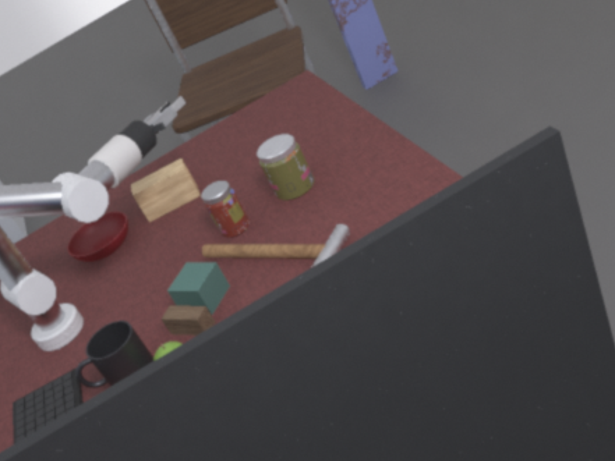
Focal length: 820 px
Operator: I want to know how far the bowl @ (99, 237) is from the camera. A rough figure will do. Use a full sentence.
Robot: By my estimate, the bowl @ (99, 237) is 1.7 m from the camera.
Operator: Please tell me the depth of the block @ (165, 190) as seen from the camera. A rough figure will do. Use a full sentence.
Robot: Seen from the camera, the block @ (165, 190) lies at a depth of 1.7 m.
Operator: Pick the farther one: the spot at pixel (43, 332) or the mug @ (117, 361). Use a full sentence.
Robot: Comparing the mug @ (117, 361) and the spot at pixel (43, 332), the more distant object is the spot at pixel (43, 332).
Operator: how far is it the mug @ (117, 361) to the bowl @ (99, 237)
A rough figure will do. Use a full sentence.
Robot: Measured point to point, the mug @ (117, 361) and the bowl @ (99, 237) are 0.5 m apart.
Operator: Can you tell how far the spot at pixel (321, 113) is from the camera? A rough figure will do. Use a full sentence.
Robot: From the viewpoint of this photo, the spot at pixel (321, 113) is 1.8 m away.
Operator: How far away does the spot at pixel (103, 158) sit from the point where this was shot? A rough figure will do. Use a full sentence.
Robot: The z-distance from the camera to the spot at pixel (103, 158) is 1.4 m.
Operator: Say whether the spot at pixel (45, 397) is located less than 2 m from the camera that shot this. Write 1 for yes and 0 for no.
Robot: 1
